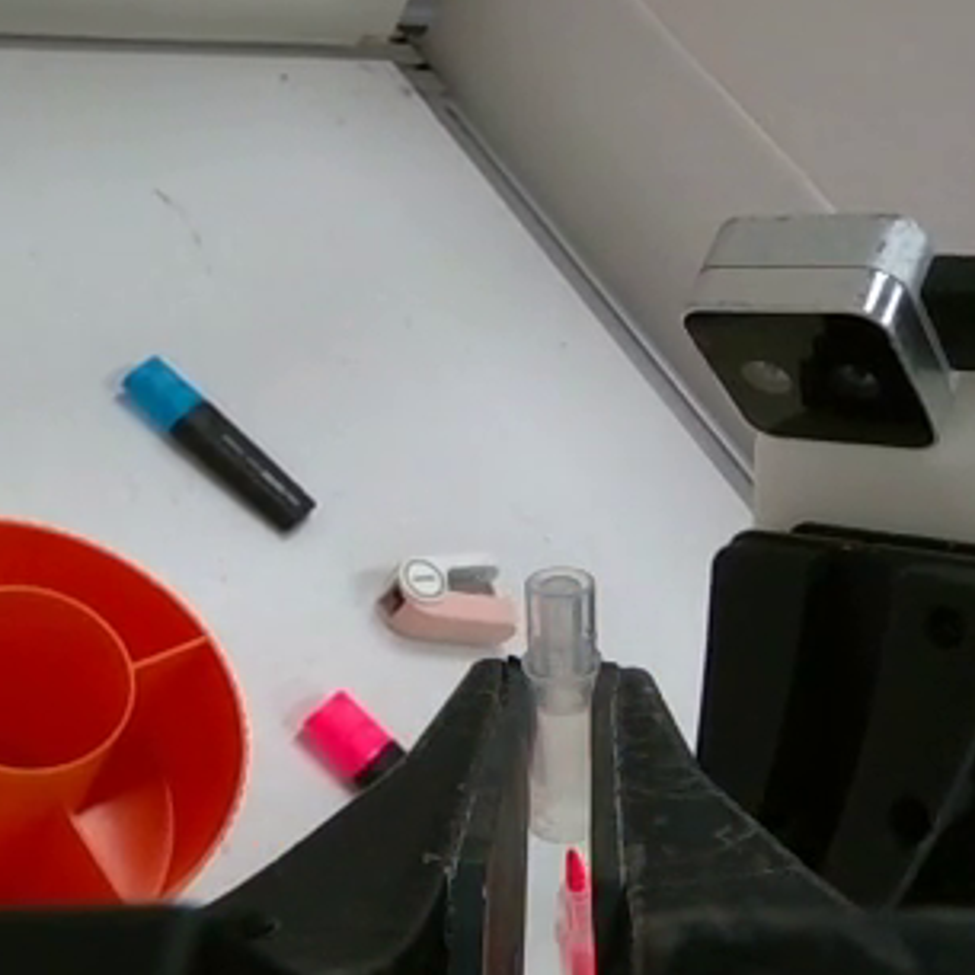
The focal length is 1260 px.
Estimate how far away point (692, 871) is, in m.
0.08
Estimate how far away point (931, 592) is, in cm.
21.1
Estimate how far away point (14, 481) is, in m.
0.53
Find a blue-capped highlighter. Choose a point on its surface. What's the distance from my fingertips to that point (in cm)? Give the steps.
Where the fingertips would meet: at (570, 688), depth: about 14.9 cm
Blue-capped highlighter: at (167, 397), depth: about 58.7 cm
Forward = object depth - fingertip depth = 58.7 - 14.9 = 43.8 cm
Right of the fingertips: about -20.7 cm
Down from the fingertips: about -8.9 cm
Straight-line distance = sqrt(forward^2 + right^2 + down^2) = sqrt(43.8^2 + (-20.7)^2 + (-8.9)^2) = 49.3 cm
